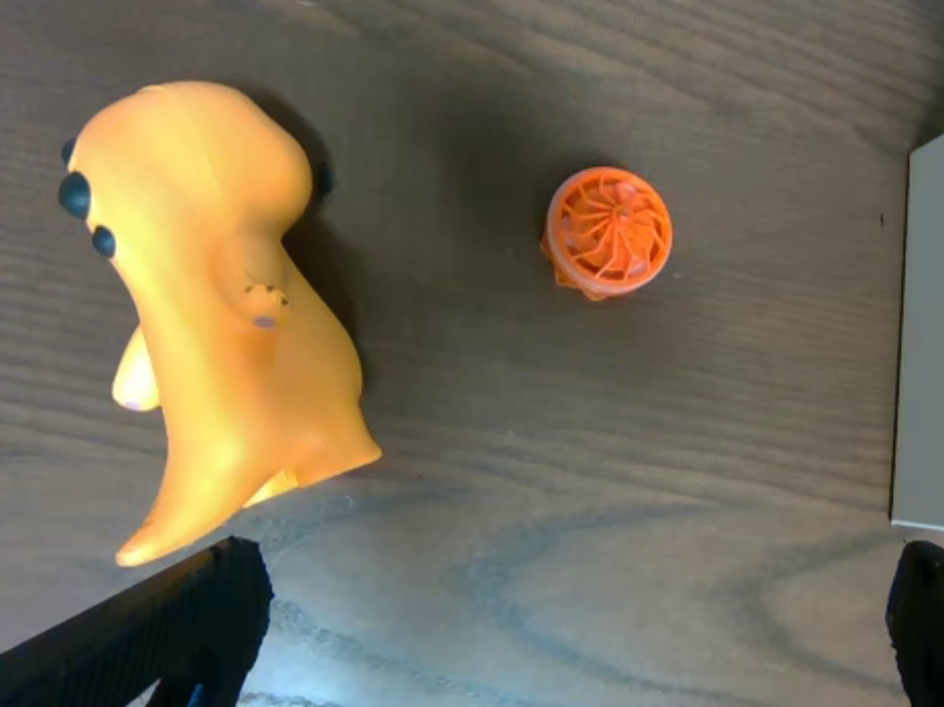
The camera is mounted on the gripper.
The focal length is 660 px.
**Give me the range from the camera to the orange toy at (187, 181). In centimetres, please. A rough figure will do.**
19 centimetres.

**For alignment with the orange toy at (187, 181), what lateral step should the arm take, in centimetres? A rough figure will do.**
Left 11 centimetres.

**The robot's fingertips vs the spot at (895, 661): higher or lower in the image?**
Higher.

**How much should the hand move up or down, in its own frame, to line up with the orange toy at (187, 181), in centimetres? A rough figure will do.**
Up 3 centimetres.

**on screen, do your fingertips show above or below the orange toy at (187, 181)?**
Below.

